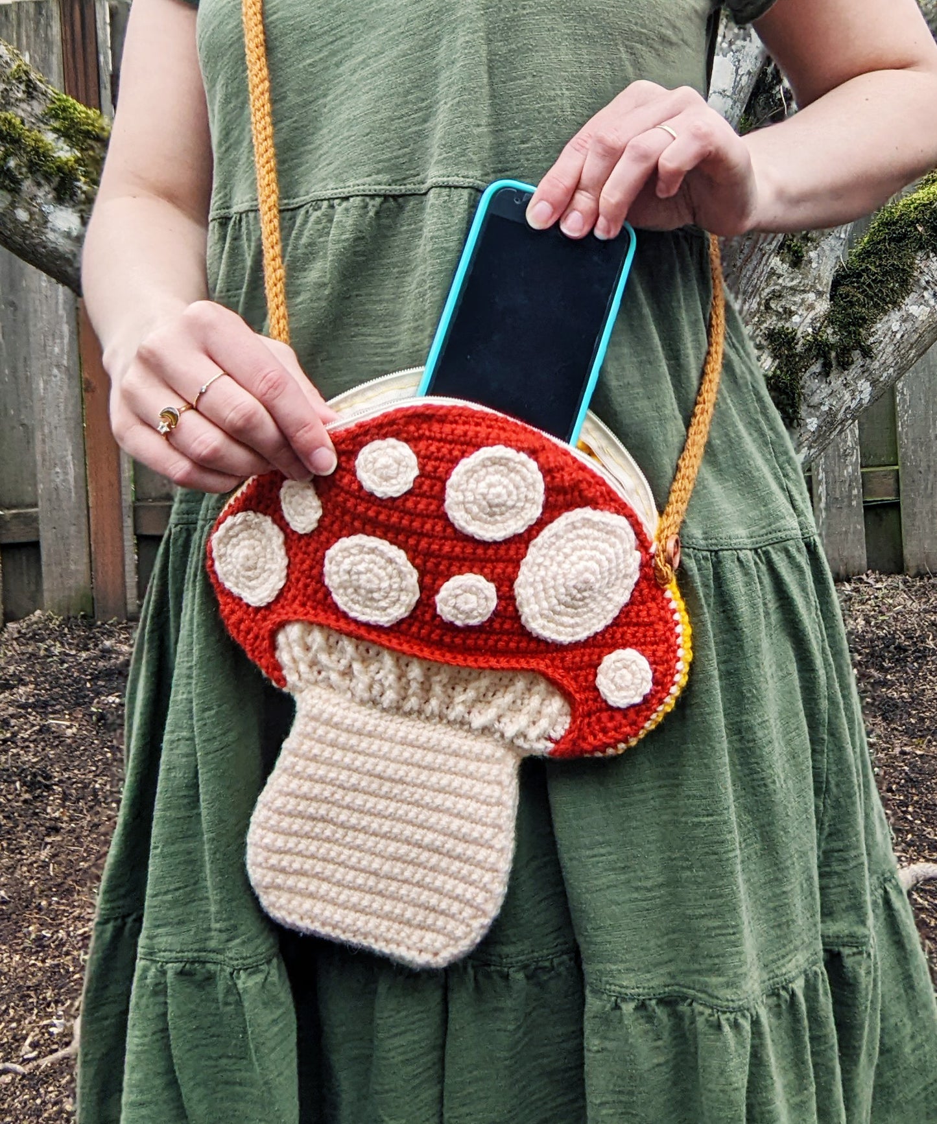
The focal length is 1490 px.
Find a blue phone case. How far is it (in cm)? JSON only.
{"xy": [459, 286], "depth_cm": 72.4}
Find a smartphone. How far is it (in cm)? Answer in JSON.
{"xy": [528, 315], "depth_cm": 73.1}
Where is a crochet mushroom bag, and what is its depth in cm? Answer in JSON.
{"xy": [434, 660], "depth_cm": 72.2}
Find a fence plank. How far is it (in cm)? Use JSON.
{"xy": [58, 448], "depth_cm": 277.1}
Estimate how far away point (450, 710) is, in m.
0.734
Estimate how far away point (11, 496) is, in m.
2.806
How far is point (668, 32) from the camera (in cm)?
77.1
